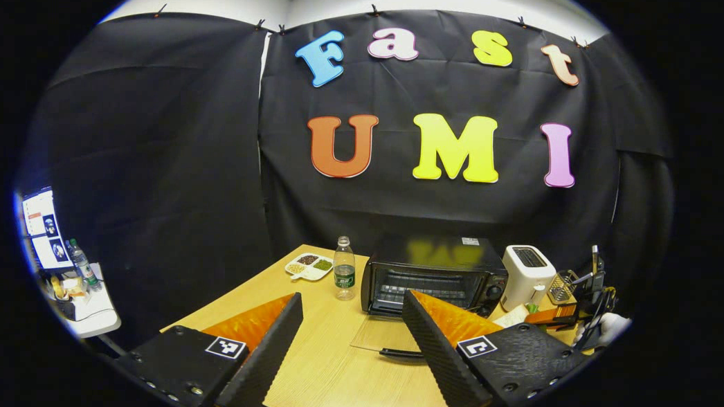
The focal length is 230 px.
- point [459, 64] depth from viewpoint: 65 cm
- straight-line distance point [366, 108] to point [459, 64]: 45 cm
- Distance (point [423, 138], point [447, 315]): 77 cm
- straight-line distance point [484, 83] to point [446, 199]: 56 cm
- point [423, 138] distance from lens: 77 cm
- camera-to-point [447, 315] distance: 10 cm
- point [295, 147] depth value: 89 cm
